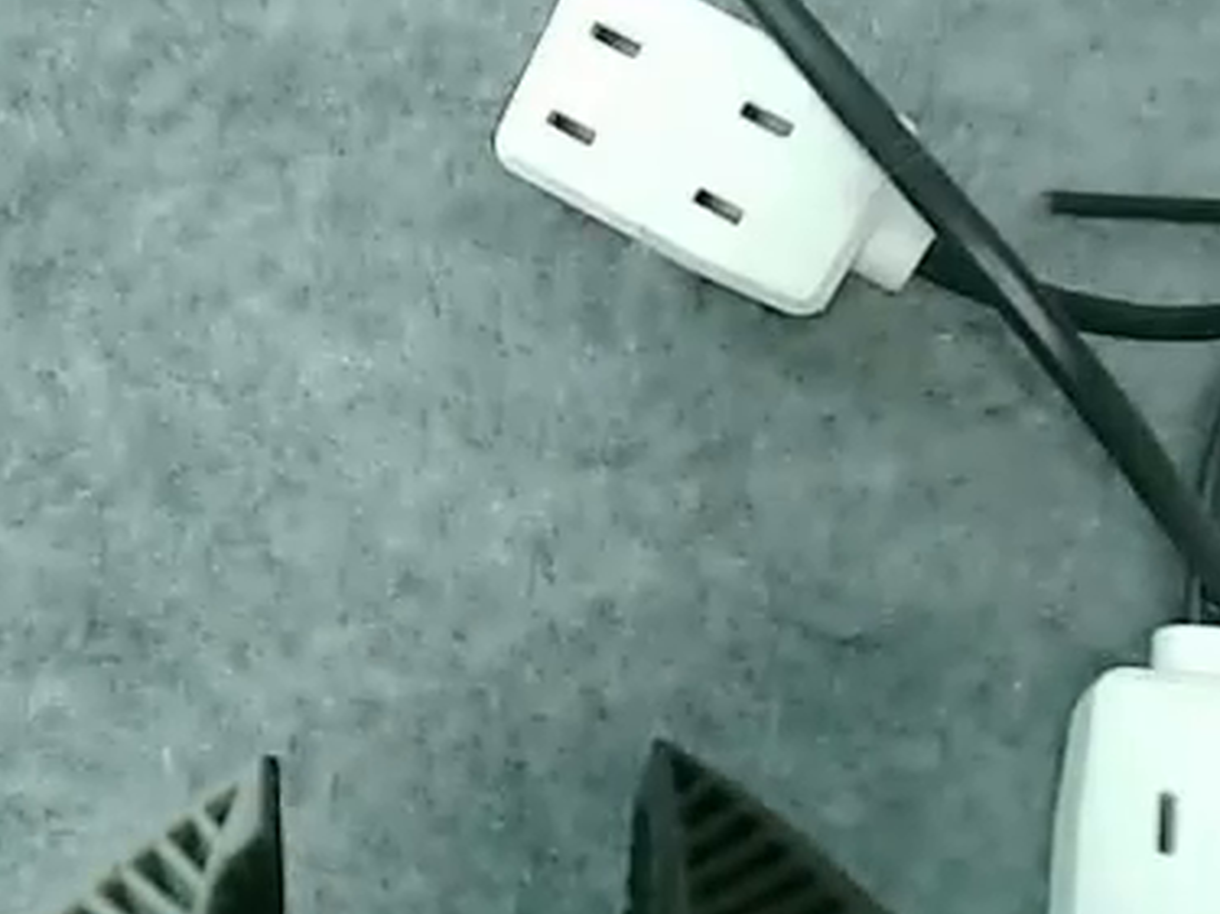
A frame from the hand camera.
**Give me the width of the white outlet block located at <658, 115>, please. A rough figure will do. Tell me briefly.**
The white outlet block located at <658, 115>: about 27 mm.

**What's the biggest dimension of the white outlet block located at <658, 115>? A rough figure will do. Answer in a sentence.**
I'd say 56 mm.

